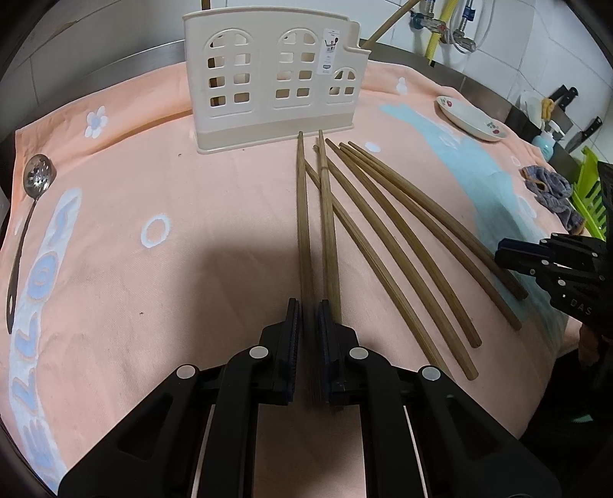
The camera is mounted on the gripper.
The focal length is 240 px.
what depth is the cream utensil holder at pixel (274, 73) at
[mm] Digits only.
167
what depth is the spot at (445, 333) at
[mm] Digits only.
122
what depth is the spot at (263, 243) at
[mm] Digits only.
149
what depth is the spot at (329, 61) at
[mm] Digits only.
178
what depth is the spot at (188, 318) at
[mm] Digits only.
113
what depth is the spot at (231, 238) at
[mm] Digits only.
148
